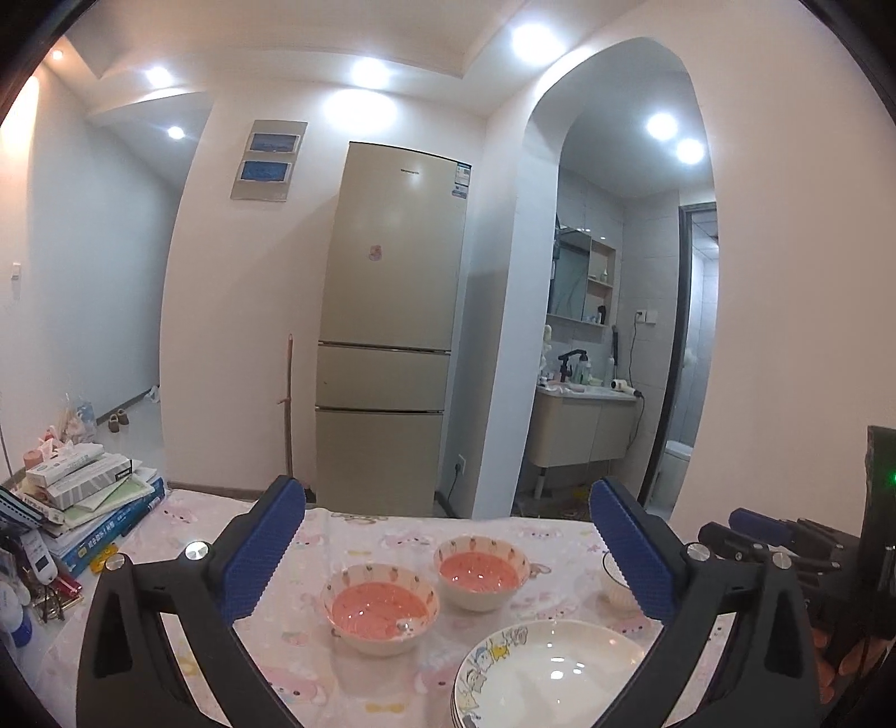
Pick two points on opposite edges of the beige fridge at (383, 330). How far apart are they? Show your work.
Physical size ~ 51.4 cm
Opposite edges: (321, 324), (451, 338)
Apparent size = sqrt((451 - 321)**2 + (338 - 324)**2) = 131 px
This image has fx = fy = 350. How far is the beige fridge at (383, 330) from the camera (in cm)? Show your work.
Depth = focal length * physical size / apparent size = 350 * 51.4 / 131 = 137.3 cm
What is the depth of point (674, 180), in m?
1.69
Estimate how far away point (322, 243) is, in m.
1.57
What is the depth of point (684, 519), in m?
0.63
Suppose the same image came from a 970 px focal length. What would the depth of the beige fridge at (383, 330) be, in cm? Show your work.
Depth = focal length * physical size / apparent size = 970 * 51.4 / 131 = 380.6 cm
